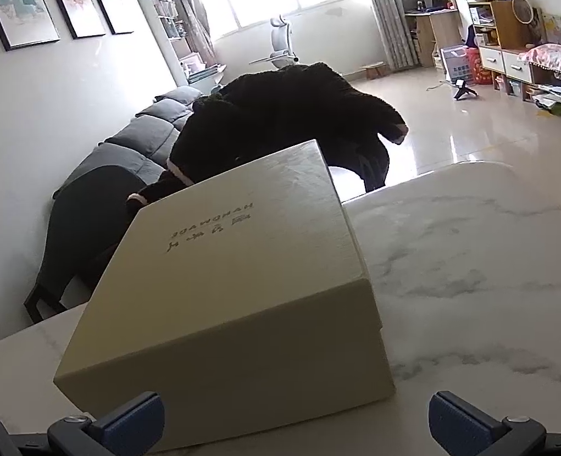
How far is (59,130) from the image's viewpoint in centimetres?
157.5

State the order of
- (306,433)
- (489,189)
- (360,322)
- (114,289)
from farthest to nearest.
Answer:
(489,189)
(114,289)
(306,433)
(360,322)

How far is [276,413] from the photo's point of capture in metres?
0.286

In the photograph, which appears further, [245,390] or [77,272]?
[77,272]

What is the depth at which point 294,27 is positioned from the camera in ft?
14.448

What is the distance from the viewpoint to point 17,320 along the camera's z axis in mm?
1002

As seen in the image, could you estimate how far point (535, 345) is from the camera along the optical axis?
0.267m

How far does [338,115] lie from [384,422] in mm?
870

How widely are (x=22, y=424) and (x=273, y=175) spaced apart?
0.437m

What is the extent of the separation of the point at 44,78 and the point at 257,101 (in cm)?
115.2

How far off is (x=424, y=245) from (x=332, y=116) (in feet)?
2.196

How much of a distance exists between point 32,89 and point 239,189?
151.7 cm

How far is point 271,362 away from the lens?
0.260 meters

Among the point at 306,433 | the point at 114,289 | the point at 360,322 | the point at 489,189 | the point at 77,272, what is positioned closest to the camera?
the point at 360,322

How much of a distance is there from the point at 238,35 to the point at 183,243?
4686mm

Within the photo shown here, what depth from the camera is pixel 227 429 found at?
294mm

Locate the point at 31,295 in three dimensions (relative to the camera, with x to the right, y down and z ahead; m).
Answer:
(-0.741, 0.169, 1.055)

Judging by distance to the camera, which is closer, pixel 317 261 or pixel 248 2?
pixel 317 261

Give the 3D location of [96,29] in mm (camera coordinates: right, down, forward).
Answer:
(-1144, -1290, 2205)

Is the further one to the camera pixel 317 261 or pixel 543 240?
pixel 543 240

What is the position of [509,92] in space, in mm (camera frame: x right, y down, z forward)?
(1786, -1166, 2829)

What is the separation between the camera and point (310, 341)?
25.3 centimetres

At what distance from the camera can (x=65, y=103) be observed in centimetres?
168.3
